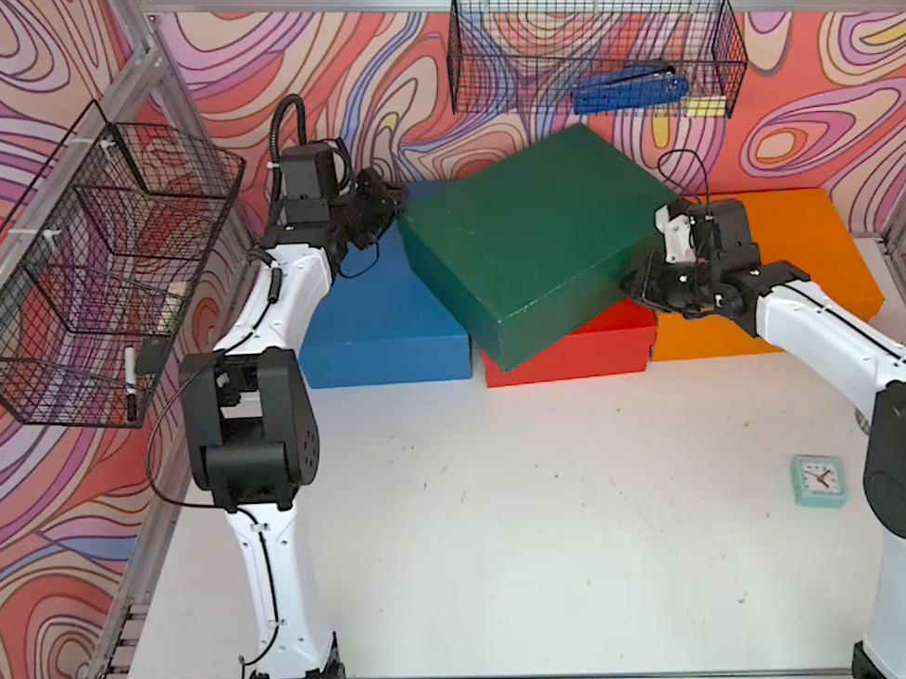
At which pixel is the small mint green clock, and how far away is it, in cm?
(819, 486), 91.1 cm
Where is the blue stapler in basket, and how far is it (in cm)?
(635, 87), 83.1 cm
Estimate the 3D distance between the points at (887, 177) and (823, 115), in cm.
20.2
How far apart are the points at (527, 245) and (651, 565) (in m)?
0.442
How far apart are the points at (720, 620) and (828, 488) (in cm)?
23.0
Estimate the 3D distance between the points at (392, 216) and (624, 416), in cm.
44.4
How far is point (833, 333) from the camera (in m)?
0.612
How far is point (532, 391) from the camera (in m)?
1.053
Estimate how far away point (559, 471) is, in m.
0.949
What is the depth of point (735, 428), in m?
0.993
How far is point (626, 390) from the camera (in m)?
1.039
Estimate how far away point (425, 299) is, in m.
1.004
